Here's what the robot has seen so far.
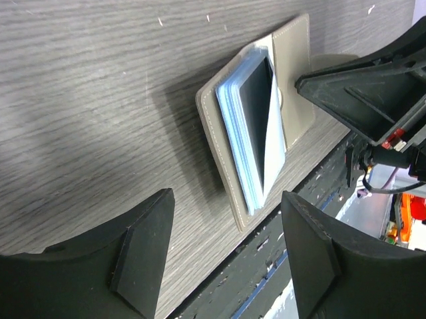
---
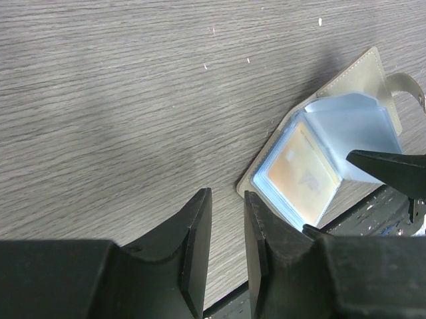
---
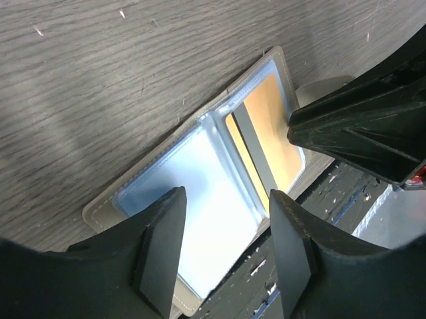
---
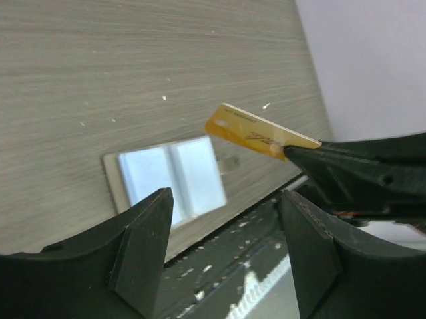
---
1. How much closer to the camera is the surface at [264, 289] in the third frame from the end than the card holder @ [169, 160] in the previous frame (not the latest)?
9.2 centimetres.
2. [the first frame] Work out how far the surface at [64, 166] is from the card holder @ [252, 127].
10.1 centimetres.
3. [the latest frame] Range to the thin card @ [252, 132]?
22.2 centimetres.
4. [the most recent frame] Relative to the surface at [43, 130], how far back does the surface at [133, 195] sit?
4.1 centimetres.
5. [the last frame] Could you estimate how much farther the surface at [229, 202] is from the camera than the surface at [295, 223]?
31.1 centimetres.
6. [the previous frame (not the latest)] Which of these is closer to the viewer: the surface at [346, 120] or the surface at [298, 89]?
The surface at [346, 120].
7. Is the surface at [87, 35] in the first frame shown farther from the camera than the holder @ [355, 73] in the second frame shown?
No.
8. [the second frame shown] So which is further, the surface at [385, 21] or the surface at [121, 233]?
The surface at [385, 21].
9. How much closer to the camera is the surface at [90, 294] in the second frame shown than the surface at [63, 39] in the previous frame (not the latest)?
8.6 centimetres.
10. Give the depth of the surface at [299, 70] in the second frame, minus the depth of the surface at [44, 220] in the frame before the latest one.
9.8 centimetres.
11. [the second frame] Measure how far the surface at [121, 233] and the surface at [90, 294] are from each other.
15.2 centimetres.
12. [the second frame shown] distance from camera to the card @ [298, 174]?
23.0 centimetres.
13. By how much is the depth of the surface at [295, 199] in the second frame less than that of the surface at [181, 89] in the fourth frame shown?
16.5 centimetres.
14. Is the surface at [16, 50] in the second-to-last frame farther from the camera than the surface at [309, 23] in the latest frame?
No.
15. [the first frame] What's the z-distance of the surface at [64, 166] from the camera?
12.6 centimetres.
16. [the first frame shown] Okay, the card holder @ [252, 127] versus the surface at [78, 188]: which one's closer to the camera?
The surface at [78, 188].
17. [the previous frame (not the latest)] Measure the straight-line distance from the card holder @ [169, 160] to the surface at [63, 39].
6.9 centimetres.
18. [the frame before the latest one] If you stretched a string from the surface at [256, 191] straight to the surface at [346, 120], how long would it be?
7.5 centimetres.
